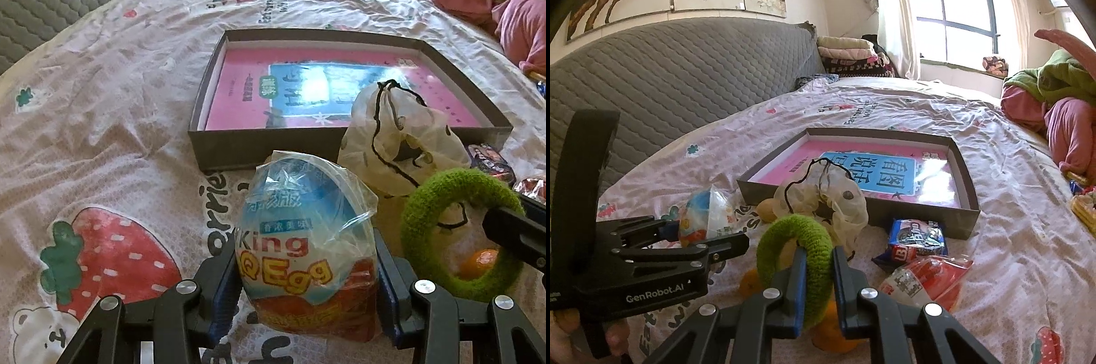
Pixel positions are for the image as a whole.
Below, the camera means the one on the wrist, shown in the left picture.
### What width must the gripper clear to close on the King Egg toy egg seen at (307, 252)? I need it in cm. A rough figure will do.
Approx. 5 cm

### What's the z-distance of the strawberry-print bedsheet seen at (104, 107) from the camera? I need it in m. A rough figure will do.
Approx. 0.23 m

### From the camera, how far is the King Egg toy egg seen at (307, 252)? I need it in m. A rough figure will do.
Approx. 0.08 m

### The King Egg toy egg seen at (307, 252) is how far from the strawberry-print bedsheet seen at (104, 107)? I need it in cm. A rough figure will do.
Approx. 28 cm

